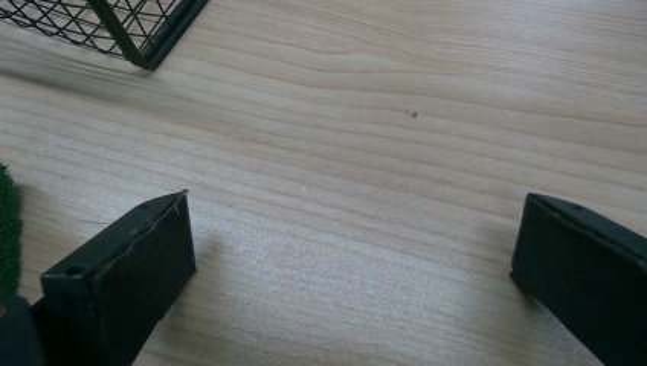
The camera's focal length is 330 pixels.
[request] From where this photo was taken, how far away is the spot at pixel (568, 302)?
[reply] 6.9 centimeters.
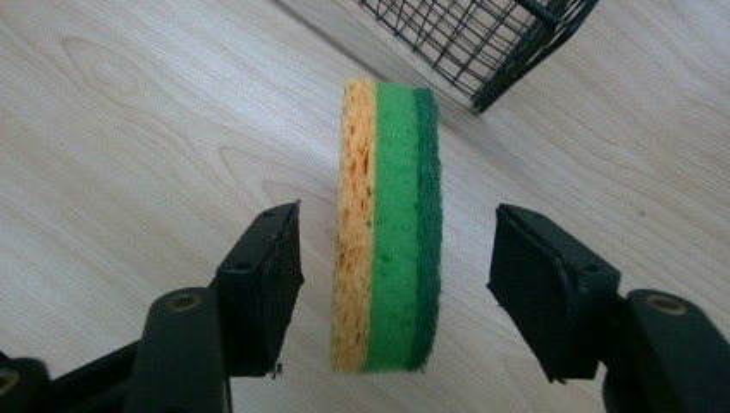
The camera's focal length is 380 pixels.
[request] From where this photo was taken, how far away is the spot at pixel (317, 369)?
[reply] 18.2 centimeters.
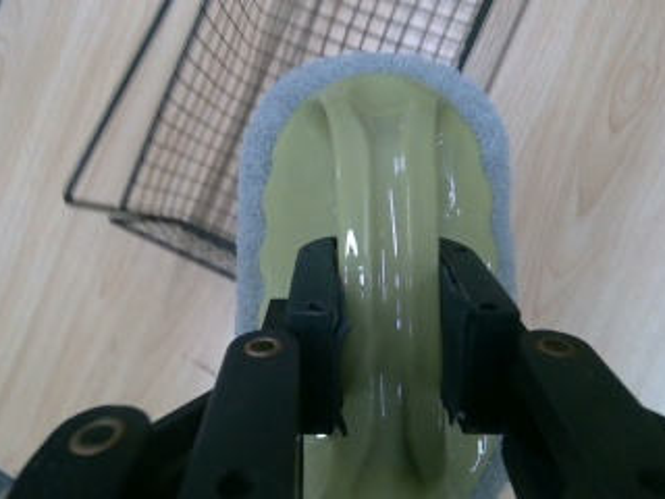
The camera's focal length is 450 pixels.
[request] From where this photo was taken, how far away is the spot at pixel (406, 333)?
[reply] 8.6 centimeters.
